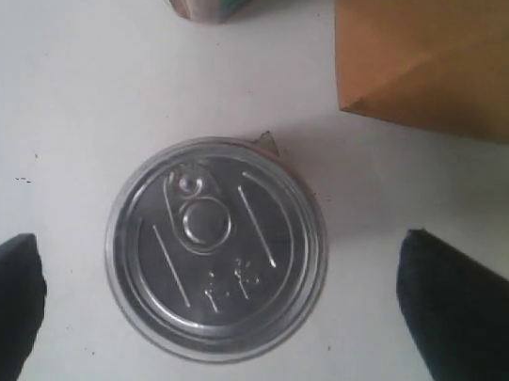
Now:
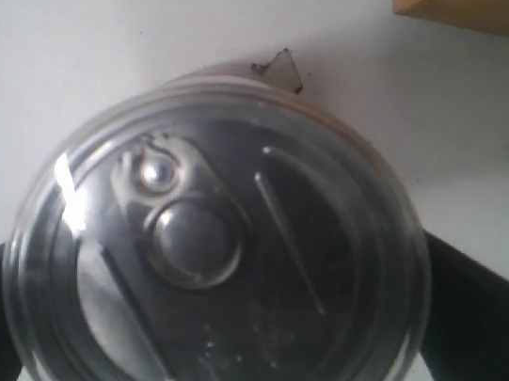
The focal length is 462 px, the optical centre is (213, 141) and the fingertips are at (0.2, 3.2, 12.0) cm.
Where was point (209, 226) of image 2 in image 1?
[213, 214]
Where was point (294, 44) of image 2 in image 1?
[273, 128]
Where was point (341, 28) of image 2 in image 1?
[305, 118]
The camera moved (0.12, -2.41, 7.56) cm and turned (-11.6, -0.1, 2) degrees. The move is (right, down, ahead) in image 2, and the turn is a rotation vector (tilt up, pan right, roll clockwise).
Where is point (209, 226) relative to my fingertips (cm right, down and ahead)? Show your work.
Match in image 1: (213, 214)
Lens distortion: small
Corrected for the turn = (213, 214) rotated by (11.6, 0.1, -2) degrees = (215, 120)
Shift in y = 120 - 226 = -106 px
Pixels from centre = 120 - 141 = -21 px
Depth = (focal length · move down - pixels from centre · move ahead) / shift = (462 · (-2.41) - (-21) · 7.56) / (-106) = (-1113.42 - (-158.76)) / (-106) = -954.66 / (-106) = 9.0 cm
Right of the camera = (x - centre x) · depth / focal length = (209 - 213) · 9.0 / 462 = -0.1 cm
Down from the camera = (y - centre y) · depth / focal length = (226 - 141) · 9.0 / 462 = 1.7 cm
From the fingertips = (right, down, depth) - fingertips = (-0.1, 1.7, 9.0) - (0.2, 3.2, 12.0) = (-0.3, -1.5, -3.0) cm
Between the fingers? no
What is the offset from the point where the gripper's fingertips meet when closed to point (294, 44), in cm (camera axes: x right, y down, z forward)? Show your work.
Match in image 1: (273, 128)
Lens distortion: small
Corrected for the turn = (273, 128) rotated by (11.6, 0.1, -2) degrees = (273, 30)
Shift in x = 273 - 294 = -21 px
Pixels from centre = 273 - 213 = 60 px
Depth = (focal length · move right - pixels from centre · move ahead) / shift = (462 · 0.12 - 60 · 7.56) / (-21) = (55.44 - 453.6) / (-21) = -398.16 / (-21) = 19.0 cm
Right of the camera = (x - centre x) · depth / focal length = (294 - 213) · 19.0 / 462 = 3.3 cm
Down from the camera = (y - centre y) · depth / focal length = (44 - 141) · 19.0 / 462 = -4.0 cm
From the fingertips = (right, down, depth) - fingertips = (3.3, -4.0, 19.0) - (0.2, 3.2, 12.0) = (3.1, -7.2, 7.0) cm
Between the fingers? no
